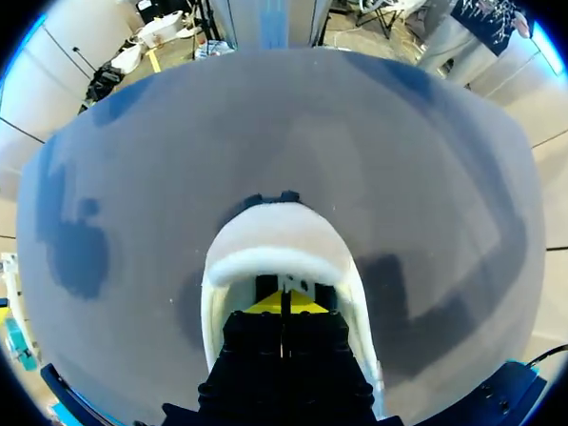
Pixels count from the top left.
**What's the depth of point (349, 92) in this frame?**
Approx. 19.6 cm

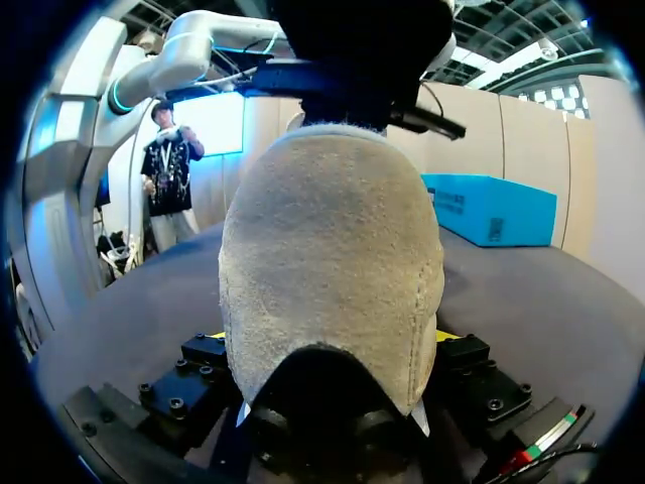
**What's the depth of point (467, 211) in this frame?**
Approx. 39.0 cm

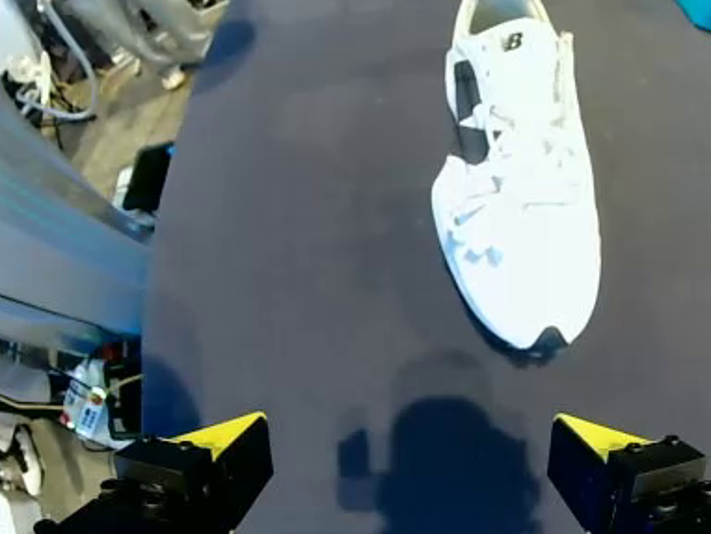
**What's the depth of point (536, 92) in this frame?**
Approx. 20.5 cm

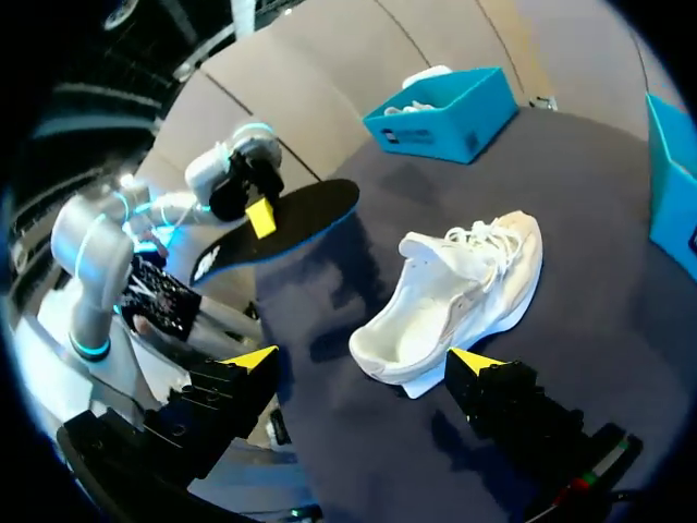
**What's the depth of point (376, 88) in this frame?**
Approx. 143.9 cm

